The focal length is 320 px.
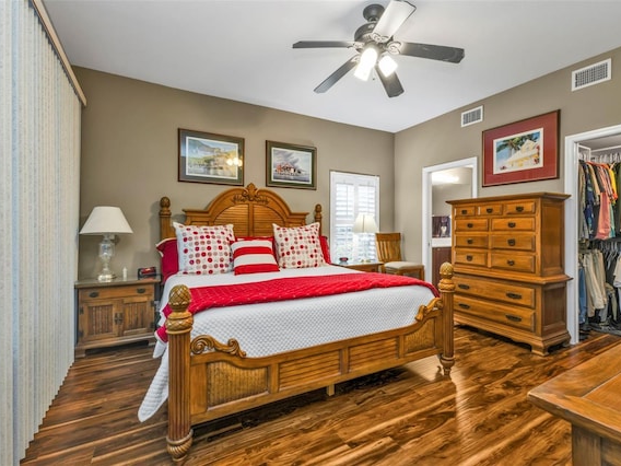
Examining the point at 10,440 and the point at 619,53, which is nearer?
the point at 10,440

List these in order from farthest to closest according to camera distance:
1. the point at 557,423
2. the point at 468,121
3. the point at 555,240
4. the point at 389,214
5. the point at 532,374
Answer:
1. the point at 389,214
2. the point at 468,121
3. the point at 555,240
4. the point at 532,374
5. the point at 557,423

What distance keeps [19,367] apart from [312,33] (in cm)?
288

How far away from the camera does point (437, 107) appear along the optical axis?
409cm

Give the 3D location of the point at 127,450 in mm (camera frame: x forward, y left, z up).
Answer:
(1715, 968, -1151)

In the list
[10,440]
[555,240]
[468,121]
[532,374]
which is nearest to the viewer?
[10,440]

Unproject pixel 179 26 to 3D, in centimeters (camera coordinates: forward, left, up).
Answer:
(256, 103, 164)

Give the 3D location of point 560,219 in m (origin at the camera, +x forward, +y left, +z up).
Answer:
(3.04, -2.46, 0.13)

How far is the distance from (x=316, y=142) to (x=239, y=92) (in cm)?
126

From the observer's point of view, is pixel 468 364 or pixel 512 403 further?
pixel 468 364

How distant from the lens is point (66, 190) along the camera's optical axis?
2503 millimetres

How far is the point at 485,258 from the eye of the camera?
3311 mm

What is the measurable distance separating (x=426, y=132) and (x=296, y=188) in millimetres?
2086

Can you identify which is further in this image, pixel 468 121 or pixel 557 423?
pixel 468 121

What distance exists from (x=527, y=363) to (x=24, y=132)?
3.82 m

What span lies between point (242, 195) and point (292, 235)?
2.83 ft

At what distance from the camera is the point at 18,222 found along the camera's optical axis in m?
1.58

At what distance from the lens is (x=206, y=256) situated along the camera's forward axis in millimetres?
3166

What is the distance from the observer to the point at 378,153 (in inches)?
200

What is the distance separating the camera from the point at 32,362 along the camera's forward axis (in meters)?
1.76

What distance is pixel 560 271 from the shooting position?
3028mm

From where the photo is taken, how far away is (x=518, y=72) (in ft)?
10.4

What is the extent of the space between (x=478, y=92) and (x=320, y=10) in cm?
228
